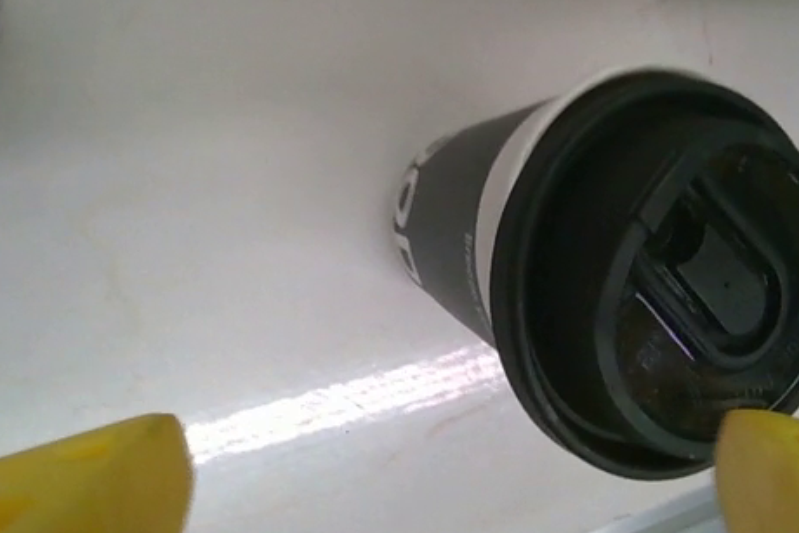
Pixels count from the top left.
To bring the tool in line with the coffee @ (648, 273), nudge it right.
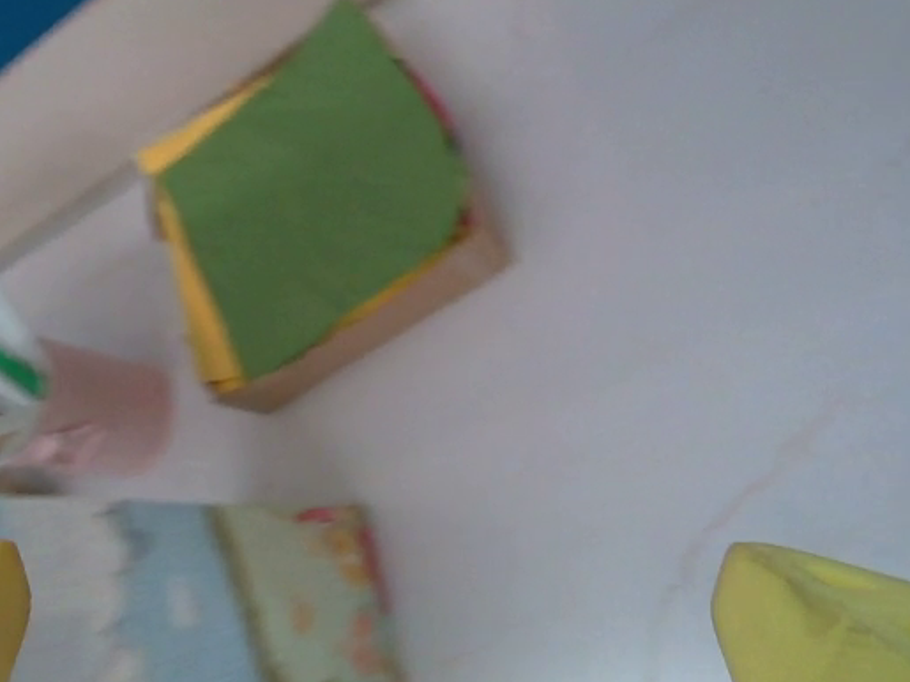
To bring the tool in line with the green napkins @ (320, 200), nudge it left.
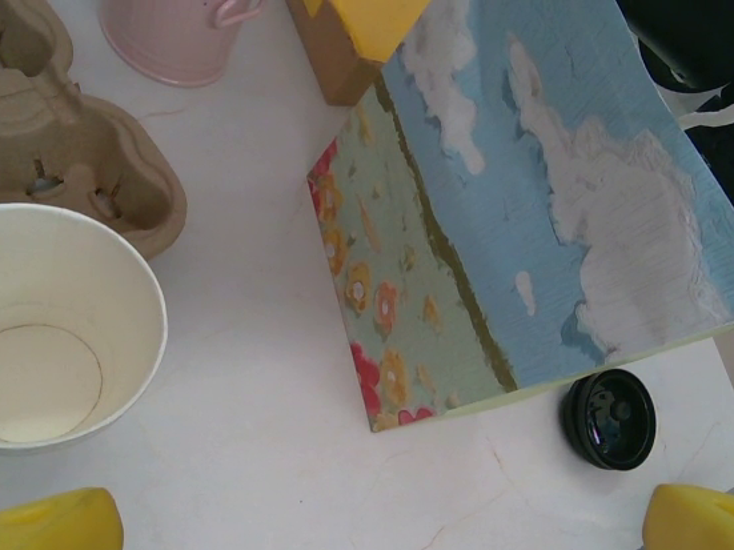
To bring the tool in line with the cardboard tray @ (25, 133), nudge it left.
